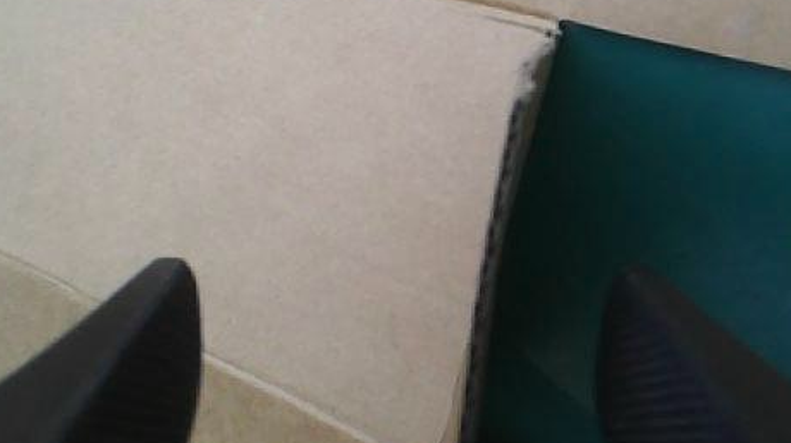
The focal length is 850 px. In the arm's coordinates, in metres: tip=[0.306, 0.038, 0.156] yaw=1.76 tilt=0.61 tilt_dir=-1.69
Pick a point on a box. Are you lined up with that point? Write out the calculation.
Box: at (186, 54)
Going straight down, the gripper lands at: (591, 195)
Gap right in the image ≈ -0.119 m
Gap up in the image ≈ 0.020 m
Image right, in the arm's axes = (cos(yaw), sin(yaw)) = (cos(1.76), sin(1.76)) = (-0.188, 0.982)
Image up, in the arm's axes = (-sin(yaw), cos(yaw)) = (-0.982, -0.188)
Move = gap right × image right + gap up × image up = -0.119 × (-0.188, 0.982) + 0.020 × (-0.982, -0.188) = (0.003, -0.121) m
Goal = tip + move = (0.306, 0.038) + (0.003, -0.121) = (0.309, -0.083) m
Length of the move = √(0.003² + (-0.121)²) = 0.121 m
Lined up (within 0.02 m)? 0.121 ≥ 0.02, so no
